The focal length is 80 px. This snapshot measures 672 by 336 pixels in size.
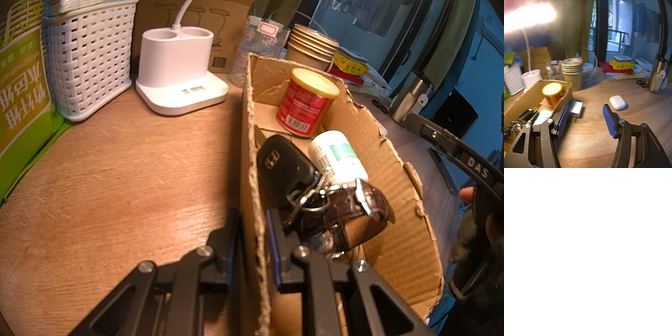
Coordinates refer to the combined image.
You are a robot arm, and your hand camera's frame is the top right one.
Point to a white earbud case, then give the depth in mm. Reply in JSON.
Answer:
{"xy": [618, 102], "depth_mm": 227}

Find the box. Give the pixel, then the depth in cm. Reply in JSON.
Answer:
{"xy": [522, 99], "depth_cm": 16.9}

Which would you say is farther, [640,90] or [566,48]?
[566,48]

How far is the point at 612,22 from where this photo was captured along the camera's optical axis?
181.8cm

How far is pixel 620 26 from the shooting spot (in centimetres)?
178.6

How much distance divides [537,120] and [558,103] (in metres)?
0.07

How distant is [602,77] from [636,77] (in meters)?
0.20

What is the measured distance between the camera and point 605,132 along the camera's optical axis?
0.556 feet

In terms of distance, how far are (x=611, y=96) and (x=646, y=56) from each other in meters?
2.26

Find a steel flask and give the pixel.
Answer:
[656,76]

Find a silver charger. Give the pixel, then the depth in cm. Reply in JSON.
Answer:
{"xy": [576, 109], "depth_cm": 20.7}

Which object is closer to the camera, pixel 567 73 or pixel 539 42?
pixel 567 73

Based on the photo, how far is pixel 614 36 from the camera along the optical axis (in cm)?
199.6

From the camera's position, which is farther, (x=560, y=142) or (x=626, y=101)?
(x=626, y=101)

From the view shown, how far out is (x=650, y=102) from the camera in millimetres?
238

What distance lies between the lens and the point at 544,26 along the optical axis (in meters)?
0.28

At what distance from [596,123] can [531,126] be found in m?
0.17

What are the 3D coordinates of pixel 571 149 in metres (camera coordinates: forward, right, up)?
(0.130, -0.035, -0.147)

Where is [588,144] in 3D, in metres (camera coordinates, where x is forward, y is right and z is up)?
(0.145, 0.003, -0.138)

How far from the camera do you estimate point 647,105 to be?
0.23 meters

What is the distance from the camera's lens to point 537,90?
22.7cm
